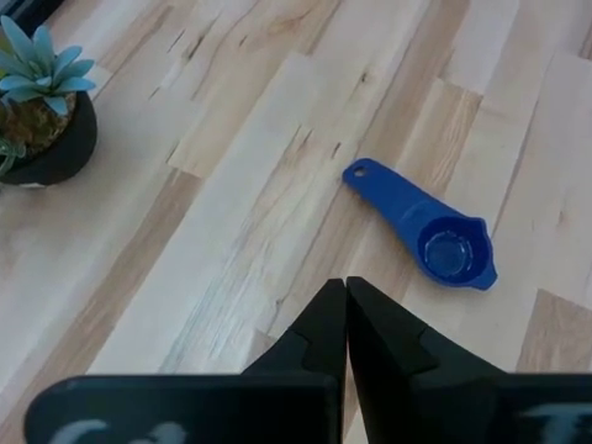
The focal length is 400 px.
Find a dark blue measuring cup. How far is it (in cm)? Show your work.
Location: (444, 236)
Opposite edges: (363, 198), (495, 270)
Size in pixels = sqrt((495 - 363)**2 + (270 - 198)**2) = 150 px
Real size ~ 10.5 cm
Distance = focal length * real size / size in pixels = 400 * 10.5 / 150 = 28.0 cm
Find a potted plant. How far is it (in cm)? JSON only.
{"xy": [3, 127], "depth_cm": 23.4}
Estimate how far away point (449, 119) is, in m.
0.343
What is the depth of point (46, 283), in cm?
29.4
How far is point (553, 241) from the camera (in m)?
0.304
